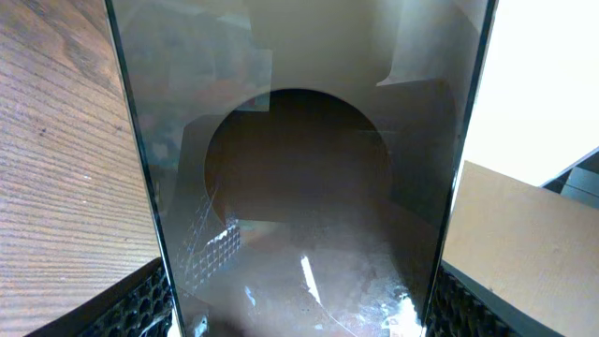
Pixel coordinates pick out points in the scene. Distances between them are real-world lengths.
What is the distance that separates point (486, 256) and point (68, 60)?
2.867 feet

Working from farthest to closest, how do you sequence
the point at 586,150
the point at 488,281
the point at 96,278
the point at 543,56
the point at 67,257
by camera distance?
the point at 488,281
the point at 586,150
the point at 543,56
the point at 96,278
the point at 67,257

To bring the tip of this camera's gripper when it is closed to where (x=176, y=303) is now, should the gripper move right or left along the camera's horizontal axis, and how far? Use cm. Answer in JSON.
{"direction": "left", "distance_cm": 3.8}

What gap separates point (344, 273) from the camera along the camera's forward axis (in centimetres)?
8.8

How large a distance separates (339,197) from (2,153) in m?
0.173

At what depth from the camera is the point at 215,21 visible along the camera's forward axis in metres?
0.064

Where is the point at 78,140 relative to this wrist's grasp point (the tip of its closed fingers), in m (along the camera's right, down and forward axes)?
(-0.129, -0.050, 0.079)

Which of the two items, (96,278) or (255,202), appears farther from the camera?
(96,278)

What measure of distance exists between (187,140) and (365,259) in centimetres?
5.7

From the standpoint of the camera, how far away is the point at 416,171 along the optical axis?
75 mm

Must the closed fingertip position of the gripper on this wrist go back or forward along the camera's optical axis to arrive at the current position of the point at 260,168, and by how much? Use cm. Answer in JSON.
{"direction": "back", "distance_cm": 1.8}

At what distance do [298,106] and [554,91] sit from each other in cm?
57.9

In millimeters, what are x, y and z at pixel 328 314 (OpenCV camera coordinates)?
(8, 45, 94)

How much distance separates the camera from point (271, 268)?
3.47 inches

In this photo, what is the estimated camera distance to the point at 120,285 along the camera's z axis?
0.073 m

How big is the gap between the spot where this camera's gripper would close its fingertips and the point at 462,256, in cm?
81.1

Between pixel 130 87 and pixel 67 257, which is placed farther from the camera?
pixel 67 257

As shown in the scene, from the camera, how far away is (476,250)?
0.761 m

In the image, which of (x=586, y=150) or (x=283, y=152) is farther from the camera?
(x=586, y=150)

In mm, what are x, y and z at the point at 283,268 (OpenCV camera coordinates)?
(-5, 29, 88)

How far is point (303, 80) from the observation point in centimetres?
6.8

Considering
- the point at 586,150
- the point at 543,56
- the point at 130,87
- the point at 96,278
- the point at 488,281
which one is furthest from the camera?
the point at 488,281

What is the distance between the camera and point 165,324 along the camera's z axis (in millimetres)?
92

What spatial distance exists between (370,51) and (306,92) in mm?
16

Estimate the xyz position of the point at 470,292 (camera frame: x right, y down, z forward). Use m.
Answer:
(0.042, 0.031, 0.075)

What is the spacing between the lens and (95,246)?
0.703ft
